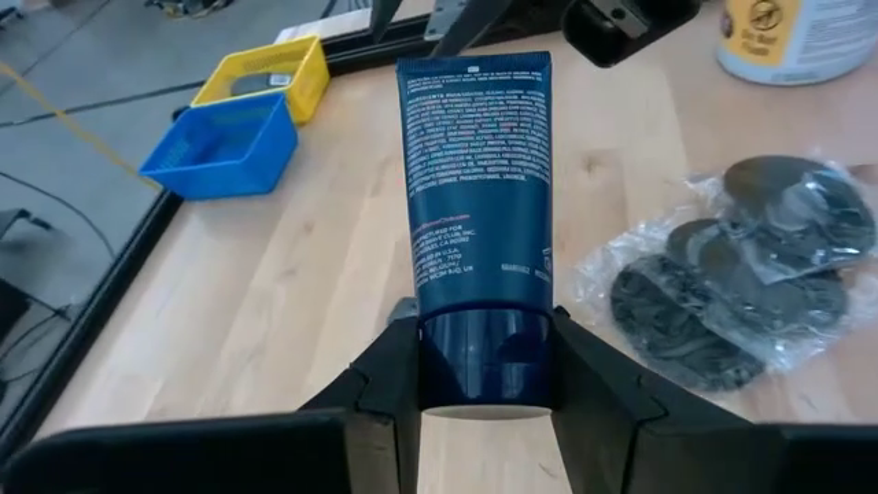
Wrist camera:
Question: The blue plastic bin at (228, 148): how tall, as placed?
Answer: about 5.6 cm

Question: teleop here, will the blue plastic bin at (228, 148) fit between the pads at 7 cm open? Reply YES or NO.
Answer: NO

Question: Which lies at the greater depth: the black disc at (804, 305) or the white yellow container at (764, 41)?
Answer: the white yellow container

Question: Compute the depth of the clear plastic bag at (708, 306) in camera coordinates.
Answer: about 25.6 cm

